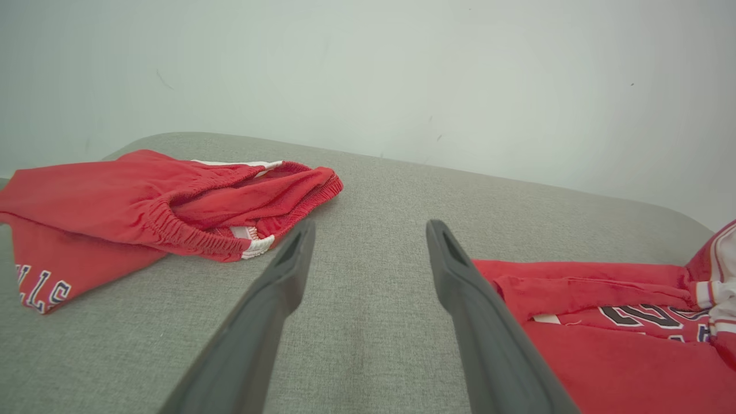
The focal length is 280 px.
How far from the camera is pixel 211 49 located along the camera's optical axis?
50.4 centimetres

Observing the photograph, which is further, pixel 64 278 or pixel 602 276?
pixel 602 276

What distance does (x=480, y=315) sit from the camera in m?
0.066

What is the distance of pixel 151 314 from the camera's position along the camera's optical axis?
0.175 metres

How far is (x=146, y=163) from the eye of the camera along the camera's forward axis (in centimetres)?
24.6

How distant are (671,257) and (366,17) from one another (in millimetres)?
571

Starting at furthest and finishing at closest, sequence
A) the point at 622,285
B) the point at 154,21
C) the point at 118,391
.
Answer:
1. the point at 154,21
2. the point at 622,285
3. the point at 118,391

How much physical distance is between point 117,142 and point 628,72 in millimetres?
1078

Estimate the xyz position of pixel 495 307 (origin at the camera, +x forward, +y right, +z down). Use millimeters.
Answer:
(66, 31, 26)

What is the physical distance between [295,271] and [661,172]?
38.27 inches

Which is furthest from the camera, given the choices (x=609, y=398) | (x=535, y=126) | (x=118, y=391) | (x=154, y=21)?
(x=535, y=126)

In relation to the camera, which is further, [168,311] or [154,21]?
[154,21]

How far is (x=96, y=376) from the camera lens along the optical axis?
0.145m

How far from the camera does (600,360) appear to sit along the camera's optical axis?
0.604 ft

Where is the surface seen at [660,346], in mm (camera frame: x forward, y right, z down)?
(198, 223, 112)

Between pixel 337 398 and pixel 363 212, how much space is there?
16.7cm

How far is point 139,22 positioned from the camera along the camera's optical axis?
0.476 meters

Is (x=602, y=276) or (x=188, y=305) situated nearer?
(x=188, y=305)

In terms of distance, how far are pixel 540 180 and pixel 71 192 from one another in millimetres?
796

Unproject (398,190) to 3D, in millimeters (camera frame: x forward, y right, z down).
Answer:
(343, 41, -9)

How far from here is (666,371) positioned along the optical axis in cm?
18.2

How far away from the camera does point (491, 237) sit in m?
0.292

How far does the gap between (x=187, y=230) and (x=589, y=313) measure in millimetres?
312
